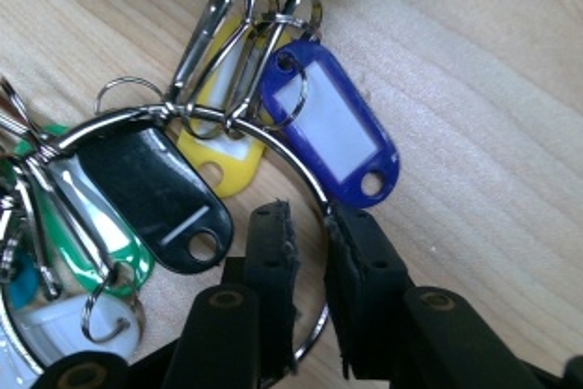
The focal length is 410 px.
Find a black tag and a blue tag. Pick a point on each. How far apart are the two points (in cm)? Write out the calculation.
Black tag: pixel (151, 200), depth ≈ 9.8 cm
Blue tag: pixel (328, 120), depth ≈ 10.4 cm
Difference across the image ≈ 4.8 cm
Depth difference = 10.4 − 9.8 = 0.6 cm
Total distance = √(difference across the image² + depth difference²) = √(4.8² + 0.6²) = 4.8 cm
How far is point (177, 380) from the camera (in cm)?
5.3
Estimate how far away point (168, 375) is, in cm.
5.4
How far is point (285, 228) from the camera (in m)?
0.085
